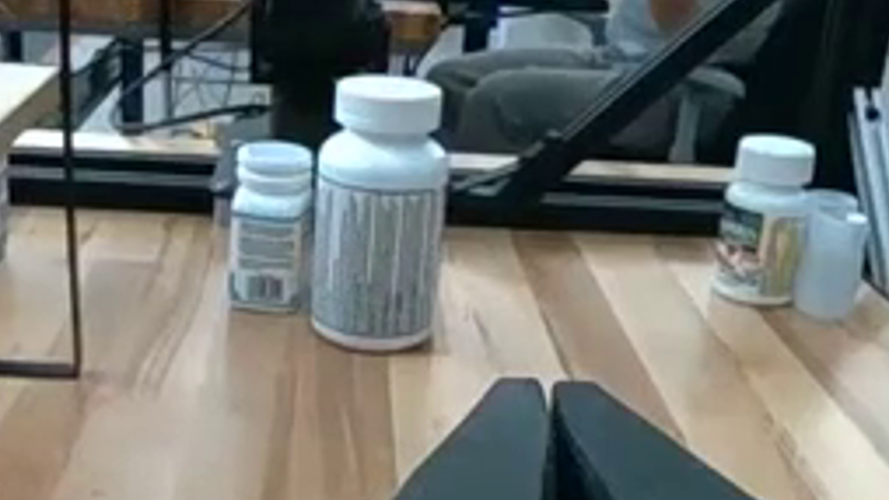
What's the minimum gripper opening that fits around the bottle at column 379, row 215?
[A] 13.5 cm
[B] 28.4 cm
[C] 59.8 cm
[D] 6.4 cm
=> [D]
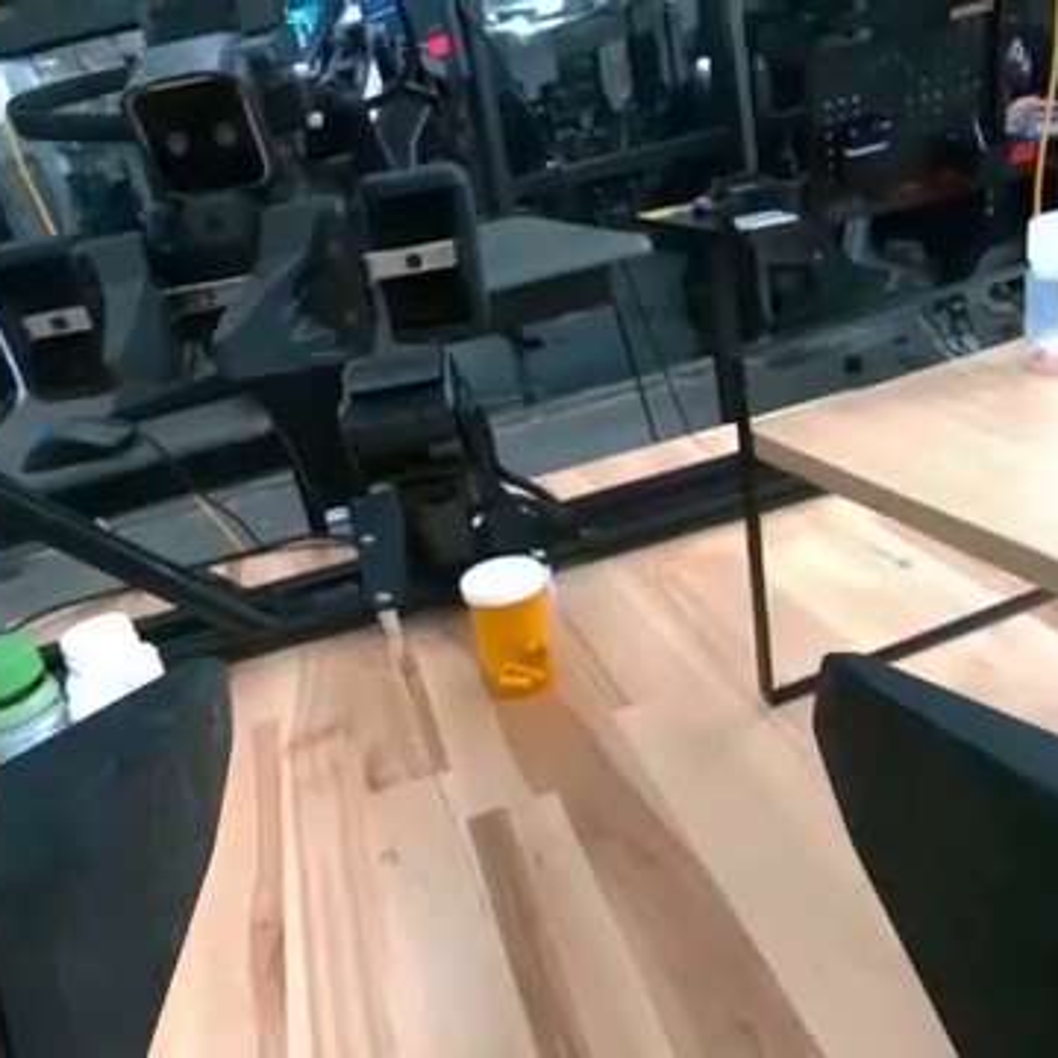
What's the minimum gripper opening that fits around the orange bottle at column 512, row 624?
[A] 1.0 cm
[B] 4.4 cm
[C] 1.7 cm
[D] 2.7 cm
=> [B]
